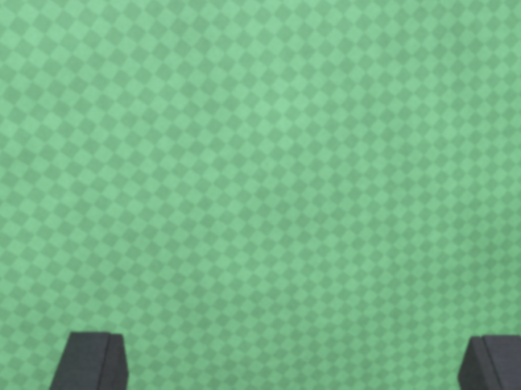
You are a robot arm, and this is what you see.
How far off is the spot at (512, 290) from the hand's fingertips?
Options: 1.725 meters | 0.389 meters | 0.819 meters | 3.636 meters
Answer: 0.389 meters
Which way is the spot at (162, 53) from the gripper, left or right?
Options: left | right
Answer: left
